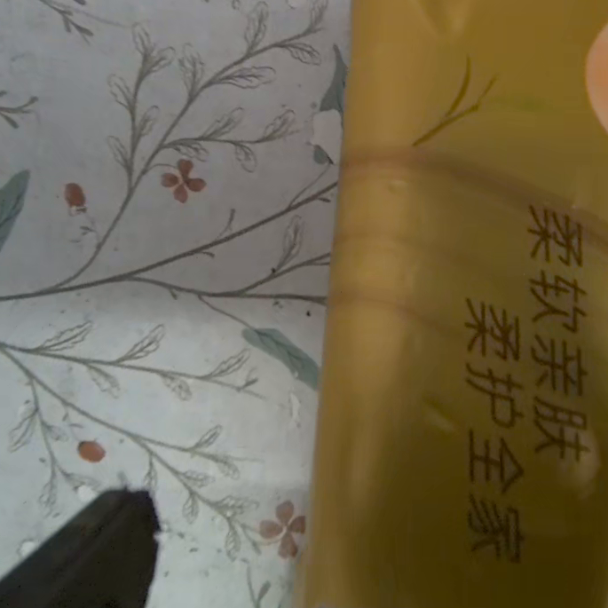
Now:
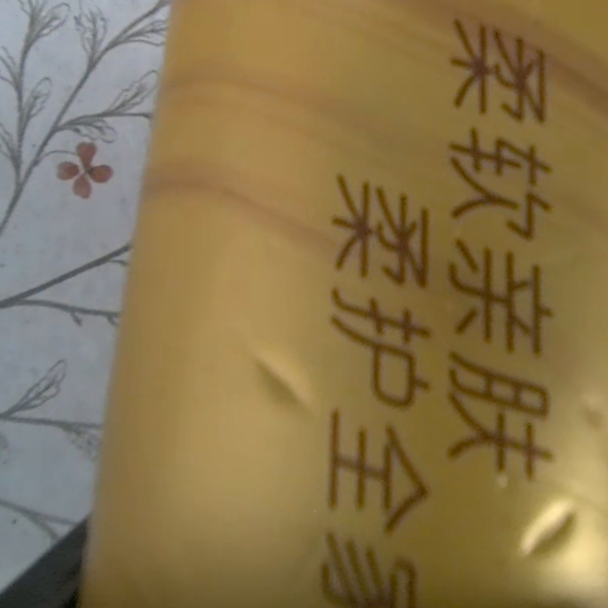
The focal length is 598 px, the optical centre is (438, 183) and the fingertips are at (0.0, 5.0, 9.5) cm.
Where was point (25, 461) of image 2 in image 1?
[130, 397]
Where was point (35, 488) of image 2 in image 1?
[137, 417]
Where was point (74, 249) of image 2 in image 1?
[173, 241]
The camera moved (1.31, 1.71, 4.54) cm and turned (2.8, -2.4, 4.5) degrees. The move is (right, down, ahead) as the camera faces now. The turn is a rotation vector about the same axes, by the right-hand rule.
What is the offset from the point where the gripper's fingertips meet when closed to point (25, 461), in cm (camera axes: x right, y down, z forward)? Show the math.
Same point in image 1: (130, 397)
Lens distortion: small
Corrected for the turn = (130, 397) rotated by (-2.8, 2.4, -4.5) degrees = (174, 449)
Shift in x = 174 - 25 = 149 px
Pixels from centre = 174 - 438 = -264 px
Depth = (focal length * move right - pixels from centre * move ahead) / shift = (598 * 1.31 - (-264) * 4.54) / 149 = (783.38 - (-1198.56)) / 149 = 1981.94 / 149 = 13.3 cm
Right of the camera: about -9.2 cm
Down from the camera: about 5.8 cm
From the fingertips = (right, down, depth) - fingertips = (-9.2, 5.8, 13.3) - (0.0, 5.0, 9.5) = (-9.2, 0.8, 3.8) cm
If I closed now, would that point be between the fingertips? no
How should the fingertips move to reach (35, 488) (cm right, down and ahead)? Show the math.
Same point in image 1: (137, 417)
Lens distortion: small
Corrected for the turn = (137, 417) rotated by (-2.8, 2.4, -4.5) degrees = (182, 469)
Shift in x = 182 - 35 = 147 px
Pixels from centre = 182 - 438 = -256 px
Depth = (focal length * move right - pixels from centre * move ahead) / shift = (598 * 1.31 - (-256) * 4.54) / 147 = (783.38 - (-1162.24)) / 147 = 1945.62 / 147 = 13.2 cm
Right of the camera: about -8.9 cm
Down from the camera: about 6.3 cm
From the fingertips = (right, down, depth) - fingertips = (-8.9, 6.3, 13.2) - (0.0, 5.0, 9.5) = (-8.9, 1.3, 3.7) cm
If I closed now, would that point be between the fingertips? no
